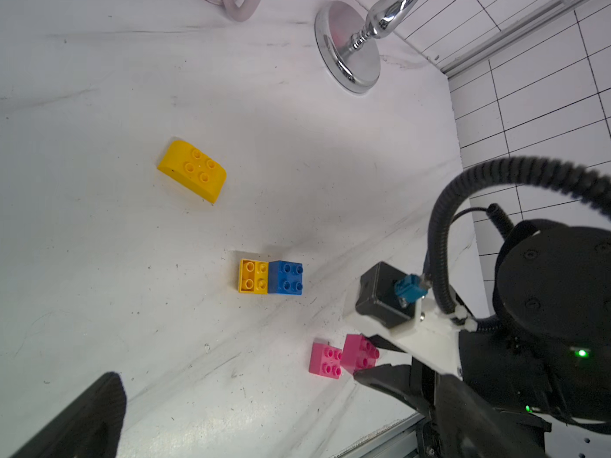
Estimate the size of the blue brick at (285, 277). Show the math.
True size ≈ 3.7 cm
Edge pixels: (268, 277), (302, 278)
Size in pixels = sqrt((302 - 268)^2 + (278 - 277)^2) = 34 px
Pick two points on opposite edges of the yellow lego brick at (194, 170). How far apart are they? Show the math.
True size ≈ 3.6 cm
Edge pixels: (184, 186), (205, 154)
Size in pixels = sqrt((205 - 184)^2 + (186 - 154)^2) = 38 px
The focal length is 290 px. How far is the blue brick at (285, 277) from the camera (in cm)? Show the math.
Distance = focal length * true size / size in pixels = 290 * 3.7 / 34 = 31.6 cm
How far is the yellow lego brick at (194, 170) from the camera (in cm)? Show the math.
Distance = focal length * true size / size in pixels = 290 * 3.6 / 38 = 27.5 cm
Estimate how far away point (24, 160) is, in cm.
22.1
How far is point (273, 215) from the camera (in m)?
0.356
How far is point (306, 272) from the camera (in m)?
0.372
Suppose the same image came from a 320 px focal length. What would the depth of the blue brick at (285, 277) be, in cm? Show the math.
Distance = focal length * true size / size in pixels = 320 * 3.7 / 34 = 34.8 cm
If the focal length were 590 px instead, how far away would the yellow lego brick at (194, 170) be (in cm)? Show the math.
Distance = focal length * true size / size in pixels = 590 * 3.6 / 38 = 55.9 cm
